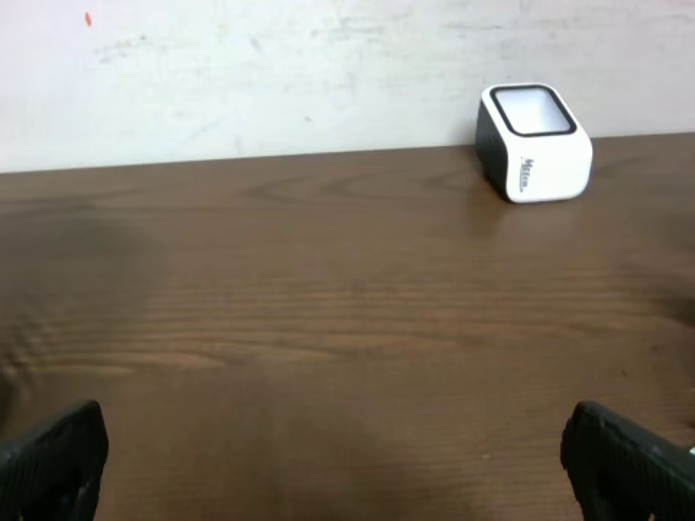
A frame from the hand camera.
[INFO] farther target (the spot at (430, 326), the spot at (647, 48)): the spot at (647, 48)
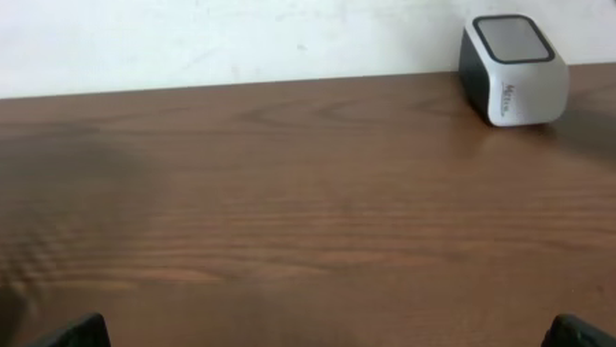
[INFO] farther target (the spot at (180, 309), the spot at (73, 48)): the spot at (73, 48)
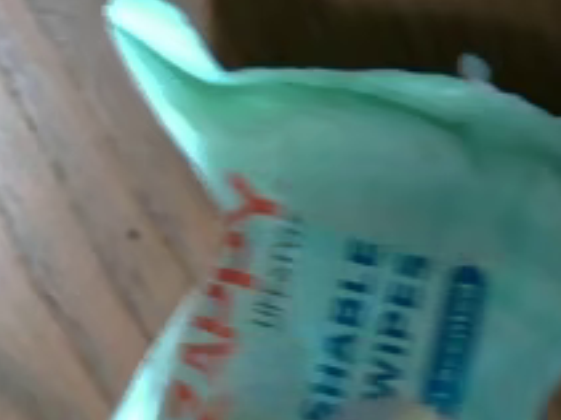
[INFO] farther target (the spot at (365, 171), the spot at (3, 27)): the spot at (3, 27)
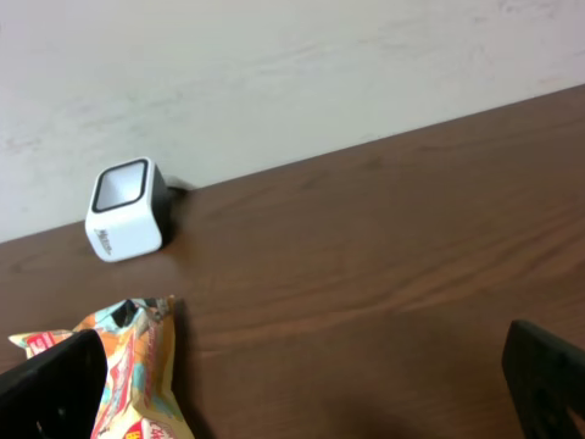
[INFO] farther target (the spot at (152, 70), the spot at (533, 223)): the spot at (152, 70)
